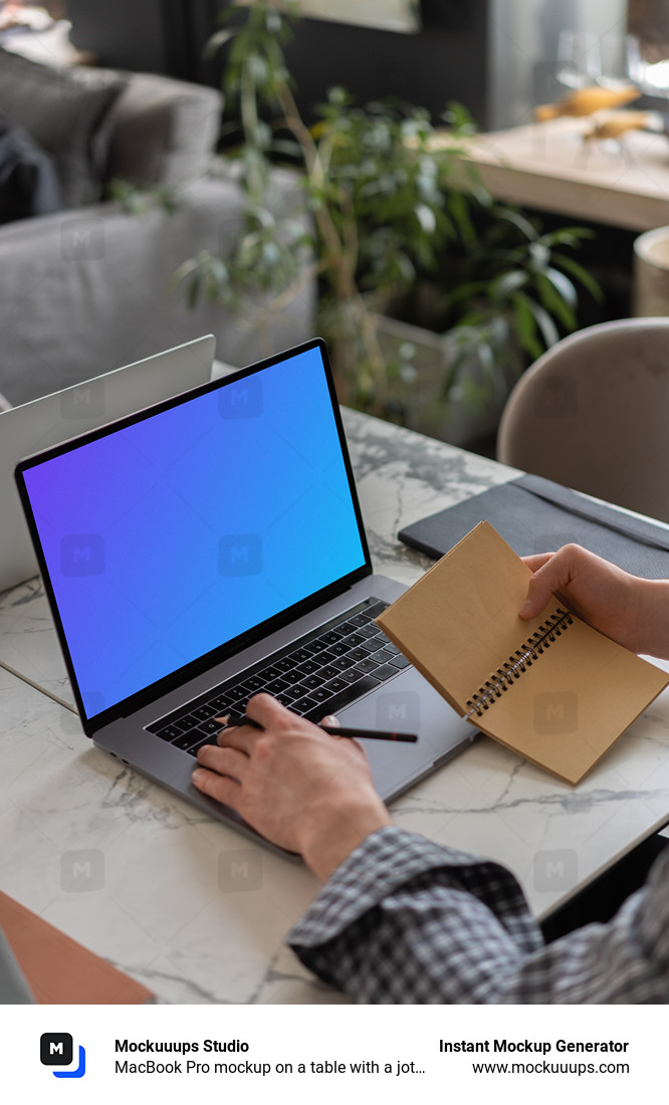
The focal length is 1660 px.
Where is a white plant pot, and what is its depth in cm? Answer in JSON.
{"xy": [431, 385], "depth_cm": 338.1}
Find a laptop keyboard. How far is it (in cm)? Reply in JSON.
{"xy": [296, 677], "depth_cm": 143.7}
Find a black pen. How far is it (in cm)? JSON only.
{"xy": [332, 729], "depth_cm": 135.1}
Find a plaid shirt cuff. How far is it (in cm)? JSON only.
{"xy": [393, 874], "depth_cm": 119.9}
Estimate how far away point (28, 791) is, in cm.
134.8
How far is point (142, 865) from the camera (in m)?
1.272
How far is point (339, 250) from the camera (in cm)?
322.5
